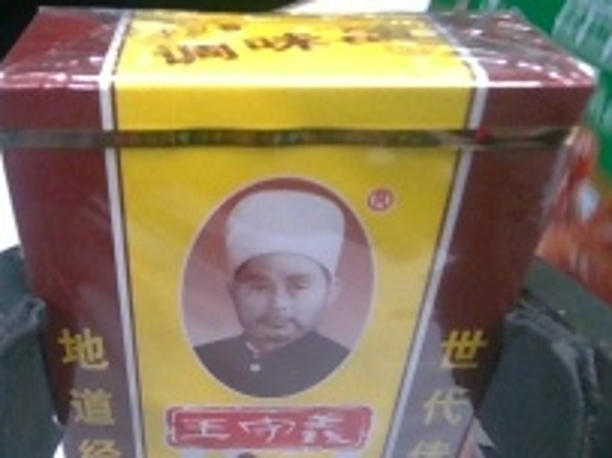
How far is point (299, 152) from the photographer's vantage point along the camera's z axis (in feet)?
0.23

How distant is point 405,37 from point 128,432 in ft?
0.20

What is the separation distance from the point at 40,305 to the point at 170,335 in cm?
1.6

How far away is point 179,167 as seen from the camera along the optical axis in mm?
69

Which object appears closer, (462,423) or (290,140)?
(290,140)

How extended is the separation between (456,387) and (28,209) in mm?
58

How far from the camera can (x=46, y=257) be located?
0.237ft

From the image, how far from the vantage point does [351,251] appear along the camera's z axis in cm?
7.7

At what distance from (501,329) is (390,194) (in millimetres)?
25

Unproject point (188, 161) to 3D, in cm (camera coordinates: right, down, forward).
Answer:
(-1.3, -0.7, 6.8)

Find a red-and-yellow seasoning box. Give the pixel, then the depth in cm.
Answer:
(272, 308), 8.0 cm

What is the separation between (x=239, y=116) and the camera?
67 mm

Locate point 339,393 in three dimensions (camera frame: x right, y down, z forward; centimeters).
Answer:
(0.4, 2.2, 8.7)

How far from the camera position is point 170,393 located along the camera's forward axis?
8.4cm

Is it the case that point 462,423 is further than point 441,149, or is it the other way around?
point 462,423

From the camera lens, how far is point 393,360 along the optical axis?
8.5cm

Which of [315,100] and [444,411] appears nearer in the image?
[315,100]

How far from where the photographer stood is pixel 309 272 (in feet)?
0.26
